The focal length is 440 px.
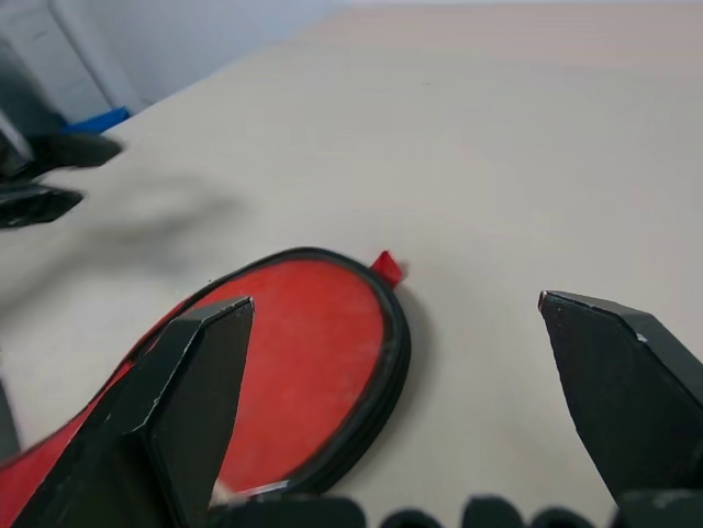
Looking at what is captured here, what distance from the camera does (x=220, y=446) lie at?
0.08 m

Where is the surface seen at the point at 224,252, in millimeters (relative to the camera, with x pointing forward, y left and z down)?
(365, 102, -9)

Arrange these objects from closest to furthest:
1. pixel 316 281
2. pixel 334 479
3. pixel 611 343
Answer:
1. pixel 611 343
2. pixel 334 479
3. pixel 316 281

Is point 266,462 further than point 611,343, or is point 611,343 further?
point 266,462

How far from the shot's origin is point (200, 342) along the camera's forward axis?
73 millimetres

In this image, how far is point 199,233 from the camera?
39.8 cm

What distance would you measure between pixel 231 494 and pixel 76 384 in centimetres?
16.7

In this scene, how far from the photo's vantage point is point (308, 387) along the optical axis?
0.24 meters

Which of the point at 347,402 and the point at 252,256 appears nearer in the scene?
the point at 347,402

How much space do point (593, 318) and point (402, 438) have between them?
151mm

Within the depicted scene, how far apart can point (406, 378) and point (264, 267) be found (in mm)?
135

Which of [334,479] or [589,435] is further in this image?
[334,479]

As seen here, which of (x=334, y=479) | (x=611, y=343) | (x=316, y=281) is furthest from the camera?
(x=316, y=281)

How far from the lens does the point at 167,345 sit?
71 mm

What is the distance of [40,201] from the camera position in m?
0.30

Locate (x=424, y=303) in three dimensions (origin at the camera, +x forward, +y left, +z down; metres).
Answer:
(0.269, -0.048, 0.024)

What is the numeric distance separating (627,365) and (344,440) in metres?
0.15

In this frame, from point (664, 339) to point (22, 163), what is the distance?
40.4 cm

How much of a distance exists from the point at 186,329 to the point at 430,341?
0.627ft

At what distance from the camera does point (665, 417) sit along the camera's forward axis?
0.06m

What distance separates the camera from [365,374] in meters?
0.23

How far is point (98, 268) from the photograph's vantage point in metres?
0.40

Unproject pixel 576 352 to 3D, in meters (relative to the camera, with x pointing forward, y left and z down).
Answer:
(0.088, -0.047, 0.018)
